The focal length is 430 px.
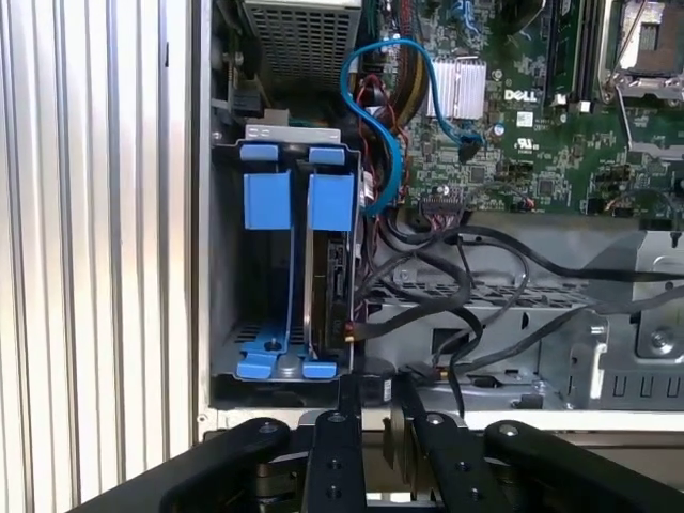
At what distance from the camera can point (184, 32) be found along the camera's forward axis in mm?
331

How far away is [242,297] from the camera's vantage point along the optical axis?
11.20 inches

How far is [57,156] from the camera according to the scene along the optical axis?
0.330 meters

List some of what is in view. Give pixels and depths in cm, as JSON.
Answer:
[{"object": "disk", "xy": [328, 268], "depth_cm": 20.9}]

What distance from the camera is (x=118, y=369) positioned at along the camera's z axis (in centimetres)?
35.4

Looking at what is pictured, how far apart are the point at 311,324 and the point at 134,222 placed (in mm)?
210

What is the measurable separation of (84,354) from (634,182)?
479 millimetres

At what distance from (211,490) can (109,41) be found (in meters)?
0.355

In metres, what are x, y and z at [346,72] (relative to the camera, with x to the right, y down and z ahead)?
(0.003, -0.103, 0.228)

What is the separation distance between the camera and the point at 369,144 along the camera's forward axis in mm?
275

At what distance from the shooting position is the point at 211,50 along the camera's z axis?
7.31 inches

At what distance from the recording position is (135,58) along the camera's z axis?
32.8 centimetres

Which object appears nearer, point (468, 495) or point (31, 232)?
point (468, 495)

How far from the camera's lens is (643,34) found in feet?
1.085

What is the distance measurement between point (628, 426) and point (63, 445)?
0.415 meters

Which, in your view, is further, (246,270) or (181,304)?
(181,304)

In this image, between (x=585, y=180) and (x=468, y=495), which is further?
(x=585, y=180)

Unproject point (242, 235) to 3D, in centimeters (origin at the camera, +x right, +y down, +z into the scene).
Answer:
(-6.4, -1.7, 27.5)
